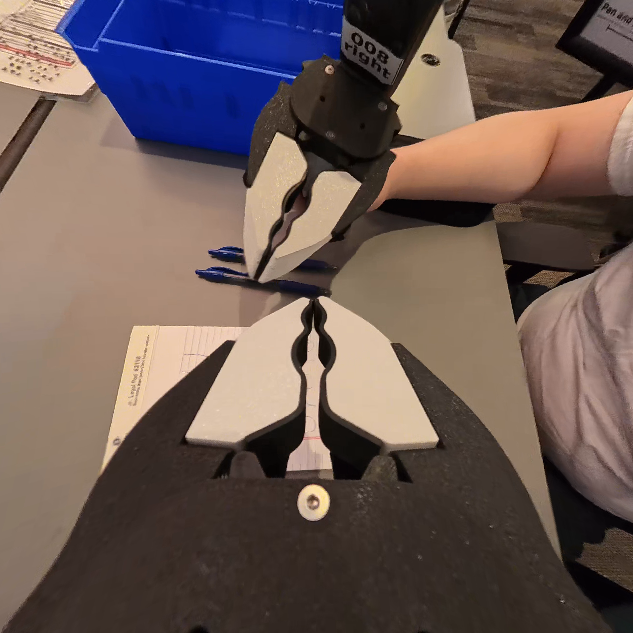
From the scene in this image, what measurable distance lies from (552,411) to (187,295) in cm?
46.0

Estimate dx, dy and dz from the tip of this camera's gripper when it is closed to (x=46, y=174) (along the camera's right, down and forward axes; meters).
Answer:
(-0.302, -0.151, 0.154)

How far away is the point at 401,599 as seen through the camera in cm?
3.9

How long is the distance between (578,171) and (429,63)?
340 millimetres

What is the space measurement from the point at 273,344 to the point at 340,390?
30 millimetres

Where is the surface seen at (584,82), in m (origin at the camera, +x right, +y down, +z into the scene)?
(1.804, -1.571, 1.786)

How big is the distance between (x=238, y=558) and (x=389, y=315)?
0.867 ft

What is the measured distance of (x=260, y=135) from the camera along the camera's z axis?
0.552 ft

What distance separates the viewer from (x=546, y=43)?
6.254ft

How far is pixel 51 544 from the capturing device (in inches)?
7.63

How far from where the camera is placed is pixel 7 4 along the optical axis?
0.387 meters

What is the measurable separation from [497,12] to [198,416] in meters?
3.304

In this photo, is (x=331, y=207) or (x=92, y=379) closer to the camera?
(x=331, y=207)

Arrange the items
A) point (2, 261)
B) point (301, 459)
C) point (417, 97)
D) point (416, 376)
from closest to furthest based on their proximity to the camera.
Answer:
point (416, 376)
point (301, 459)
point (2, 261)
point (417, 97)

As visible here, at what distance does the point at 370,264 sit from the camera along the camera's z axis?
306 millimetres

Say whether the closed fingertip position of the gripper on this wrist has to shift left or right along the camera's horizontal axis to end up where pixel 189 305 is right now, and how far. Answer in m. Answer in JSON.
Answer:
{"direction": "left", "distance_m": 0.127}

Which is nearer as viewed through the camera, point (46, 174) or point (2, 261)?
point (2, 261)

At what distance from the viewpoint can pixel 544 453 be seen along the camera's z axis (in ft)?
1.223

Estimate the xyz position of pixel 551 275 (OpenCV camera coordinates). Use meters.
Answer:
(1.059, -0.184, 1.199)

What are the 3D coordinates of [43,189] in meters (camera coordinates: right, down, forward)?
(-0.300, -0.140, 0.292)

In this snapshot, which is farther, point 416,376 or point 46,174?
point 46,174

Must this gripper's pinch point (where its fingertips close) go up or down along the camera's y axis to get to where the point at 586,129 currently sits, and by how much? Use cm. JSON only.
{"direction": "up", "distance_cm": 18.6}

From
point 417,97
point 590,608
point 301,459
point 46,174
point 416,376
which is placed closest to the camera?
point 590,608

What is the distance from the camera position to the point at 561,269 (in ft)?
1.590

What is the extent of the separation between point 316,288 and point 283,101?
0.154 metres

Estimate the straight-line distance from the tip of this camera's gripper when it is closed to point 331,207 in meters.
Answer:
0.071

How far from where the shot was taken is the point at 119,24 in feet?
0.949
